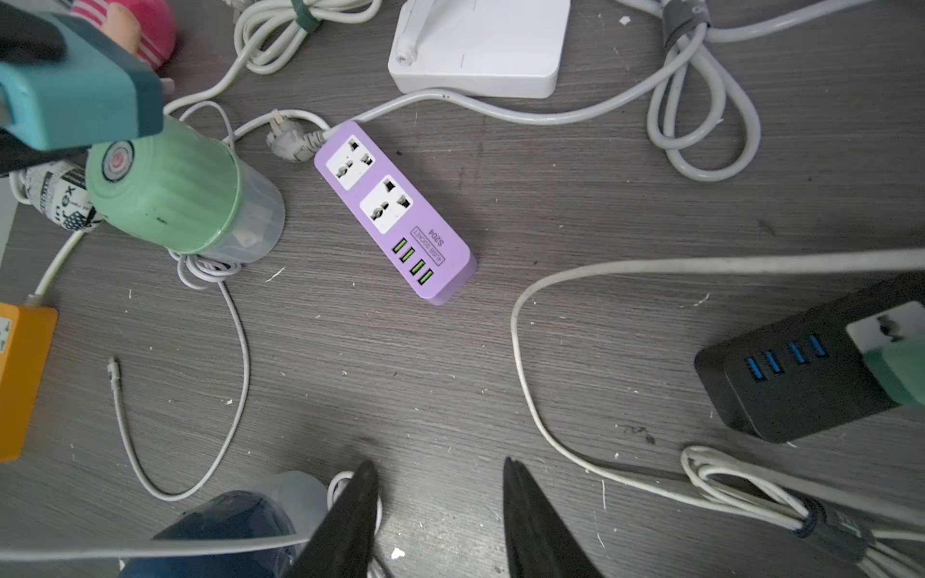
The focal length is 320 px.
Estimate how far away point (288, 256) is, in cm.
30.8
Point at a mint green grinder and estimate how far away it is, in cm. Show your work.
Location: (171, 187)
Opposite edges: (159, 244), (212, 138)
Span in the image = sqrt((212 - 159)^2 + (244 - 138)^2) = 119 px
True span: about 8.1 cm
Distance = focal length * true span / span in the image = 320 * 8.1 / 119 = 21.8 cm
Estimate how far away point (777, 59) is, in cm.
22.2
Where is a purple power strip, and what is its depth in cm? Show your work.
Location: (425, 249)
Opposite edges: (370, 234), (418, 191)
Span in the image = sqrt((418 - 370)^2 + (234 - 191)^2) = 64 px
True span: about 4.9 cm
Distance = focal length * true span / span in the image = 320 * 4.9 / 64 = 24.5 cm
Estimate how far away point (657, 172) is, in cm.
23.3
